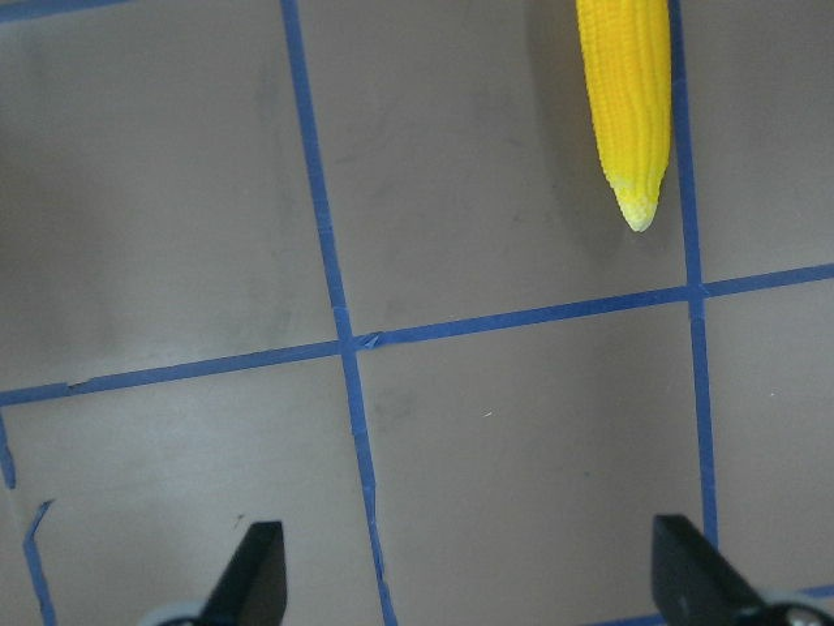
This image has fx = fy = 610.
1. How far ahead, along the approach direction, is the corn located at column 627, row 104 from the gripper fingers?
20.7 cm.
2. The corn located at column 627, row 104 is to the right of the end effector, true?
Yep.
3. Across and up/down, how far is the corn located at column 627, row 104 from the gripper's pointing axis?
Right 10.6 cm and up 15.8 cm.
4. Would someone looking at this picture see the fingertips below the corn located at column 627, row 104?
Yep.
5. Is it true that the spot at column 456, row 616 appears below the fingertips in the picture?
Yep.
